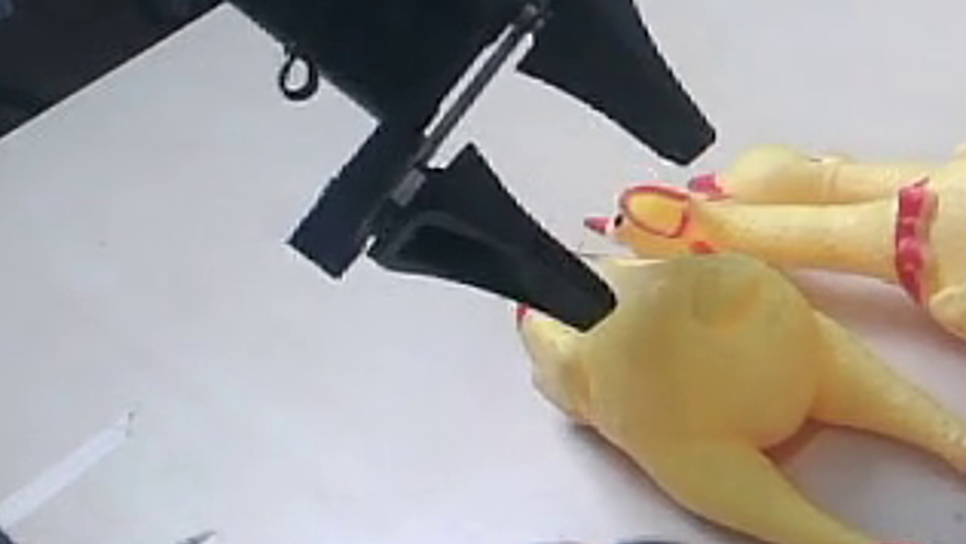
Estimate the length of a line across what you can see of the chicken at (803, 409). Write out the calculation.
Actual span: about 8.3 cm
Edge pixels: (726, 527), (852, 336)
Span in pixels = sqrt((852 - 726)^2 + (527 - 336)^2) = 229 px
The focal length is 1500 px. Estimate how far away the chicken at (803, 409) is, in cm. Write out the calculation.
Depth = focal length * actual span / span in pixels = 1500 * 8.3 / 229 = 54.4 cm
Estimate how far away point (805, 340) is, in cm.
52.0
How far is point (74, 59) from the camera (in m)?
2.051
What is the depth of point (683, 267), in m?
0.524
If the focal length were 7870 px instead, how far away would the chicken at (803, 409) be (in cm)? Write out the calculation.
Depth = focal length * actual span / span in pixels = 7870 * 8.3 / 229 = 285.2 cm
